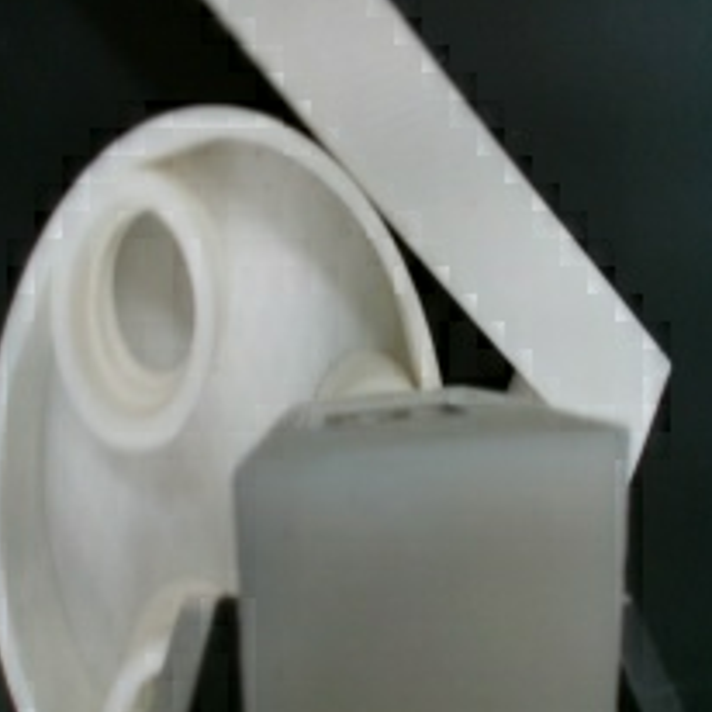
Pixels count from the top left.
1. what is the distance from camera to pixel (5, 139) minus the distance to pixel (316, 25)
Use inches. Roughly is fine. Return JSON.
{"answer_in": 1}
2. what is the distance from camera to pixel (67, 613) minus the distance to pixel (302, 157)
Use inches. Roughly is fine. Return JSON.
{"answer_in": 1}
3. What's the camera's distance to pixel (413, 260) in inches? Roughly is fine. Return JSON.
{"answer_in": 6}
4. What distance is pixel (19, 178) from the camera at in inches? Roughly is fine. Return JSON.
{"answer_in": 5}
